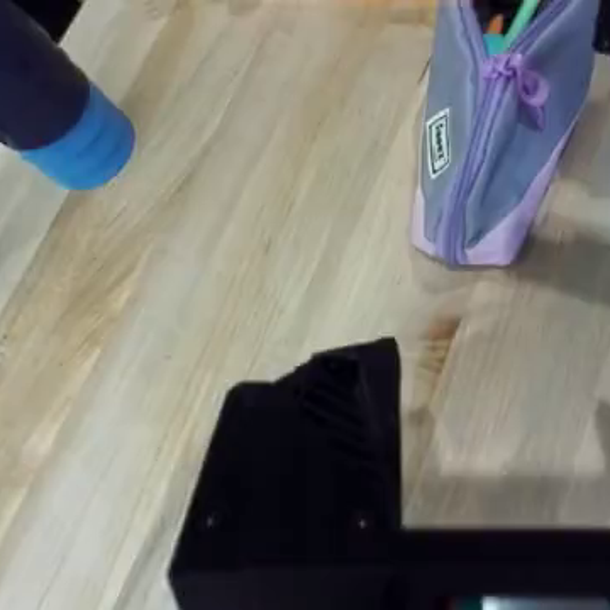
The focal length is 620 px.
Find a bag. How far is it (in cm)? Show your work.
Location: (509, 95)
Edge pixels: (485, 265), (514, 42)
Apparent size = sqrt((514 - 485)^2 + (265 - 42)^2) = 225 px
Physical size: about 12.8 cm
Depth = focal length * physical size / apparent size = 620 * 12.8 / 225 = 35.3 cm
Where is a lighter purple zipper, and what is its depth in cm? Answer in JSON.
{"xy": [453, 226], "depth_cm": 36.2}
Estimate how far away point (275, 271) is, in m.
0.427
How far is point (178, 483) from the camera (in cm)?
39.2
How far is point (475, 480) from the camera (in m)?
0.363
